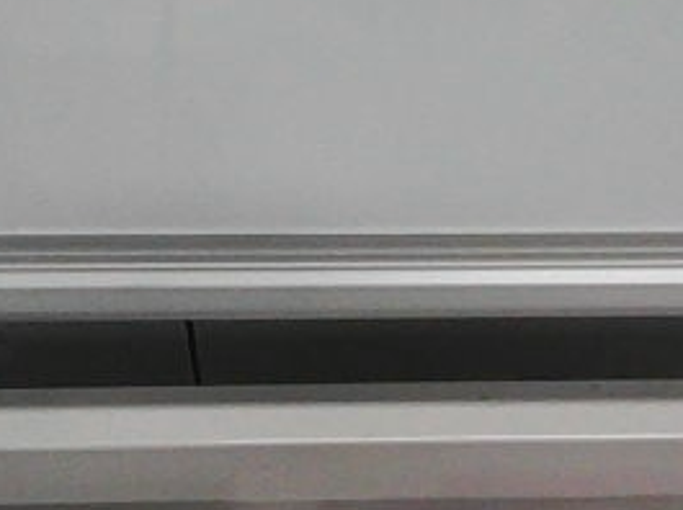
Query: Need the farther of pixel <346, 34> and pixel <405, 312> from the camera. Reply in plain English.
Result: Pixel <405, 312> is further away.
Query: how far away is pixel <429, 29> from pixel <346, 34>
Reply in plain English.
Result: Estimated: 1.6 cm.
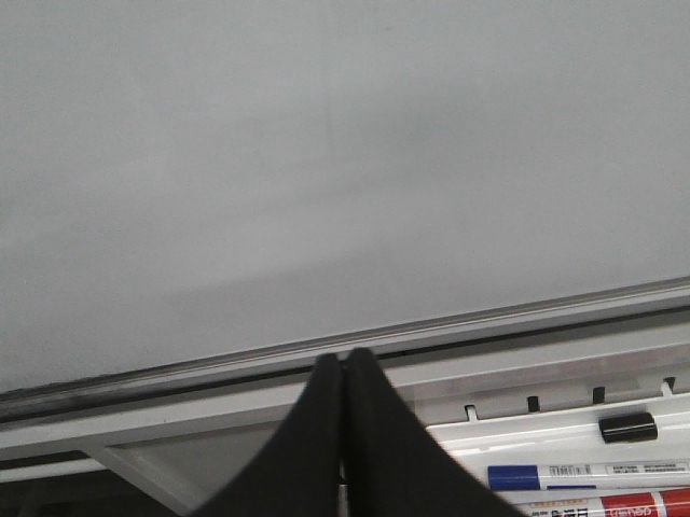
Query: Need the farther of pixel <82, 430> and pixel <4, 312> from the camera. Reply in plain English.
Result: Pixel <82, 430> is further away.
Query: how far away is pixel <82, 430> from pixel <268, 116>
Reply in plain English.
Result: Estimated: 27.9 cm.
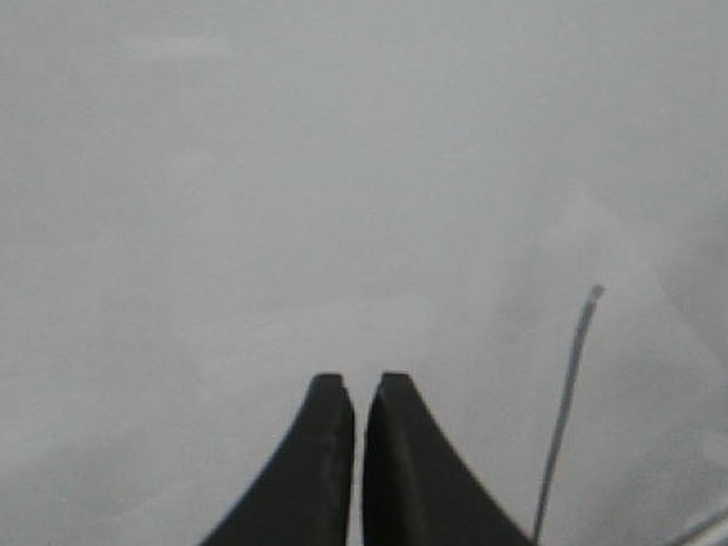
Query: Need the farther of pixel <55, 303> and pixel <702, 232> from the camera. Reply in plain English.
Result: Pixel <702, 232> is further away.
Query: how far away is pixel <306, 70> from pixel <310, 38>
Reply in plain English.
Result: Estimated: 0.6 cm.
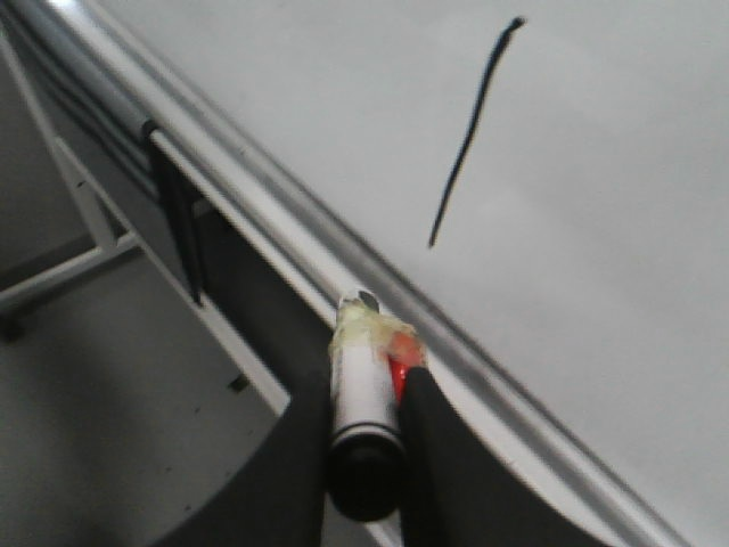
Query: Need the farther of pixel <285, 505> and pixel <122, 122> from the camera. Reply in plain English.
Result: Pixel <122, 122> is further away.
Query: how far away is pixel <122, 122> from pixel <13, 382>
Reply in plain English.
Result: Estimated: 89.3 cm.
